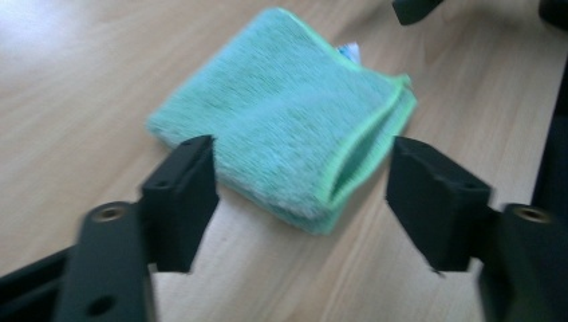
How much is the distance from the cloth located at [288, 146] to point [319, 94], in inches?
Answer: 1.8 inches
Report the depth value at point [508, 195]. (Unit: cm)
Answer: 19.1 centimetres
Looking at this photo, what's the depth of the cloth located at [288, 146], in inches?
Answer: 7.0 inches
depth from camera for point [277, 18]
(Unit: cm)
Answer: 21.2 centimetres
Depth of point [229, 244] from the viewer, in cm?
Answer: 16.5 centimetres
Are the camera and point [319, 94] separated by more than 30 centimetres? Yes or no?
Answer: no
